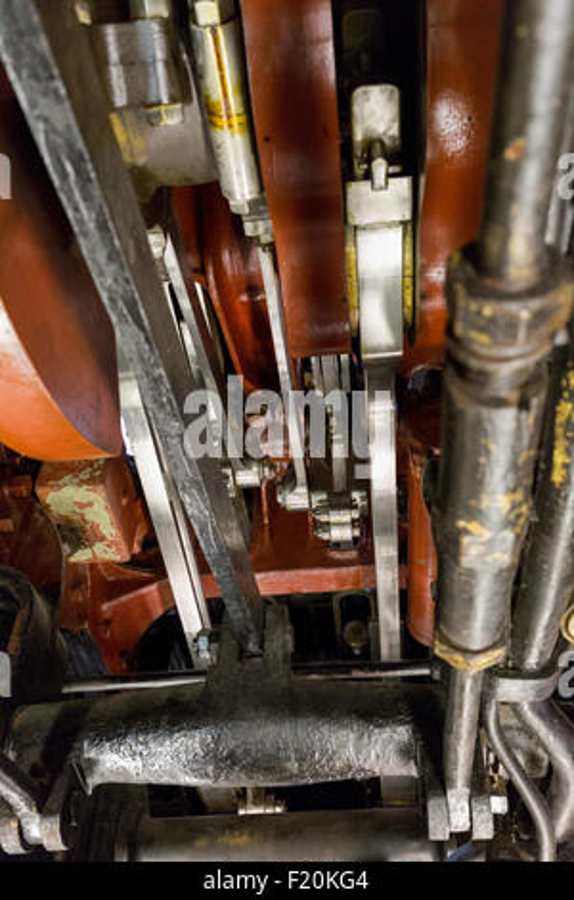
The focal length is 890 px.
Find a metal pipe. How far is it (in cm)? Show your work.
Location: (232, 734)
Edges: (6, 745), (439, 726)
Size in the image = √((439 - 6)² + (745 - 726)²) = 433 px
Actual size ≈ 70.0 cm
Depth = focal length · actual size / size in the image = 890 · 70.0 / 433 = 143.9 cm
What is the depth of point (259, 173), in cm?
120.9
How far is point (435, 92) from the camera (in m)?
1.10
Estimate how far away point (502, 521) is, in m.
0.99
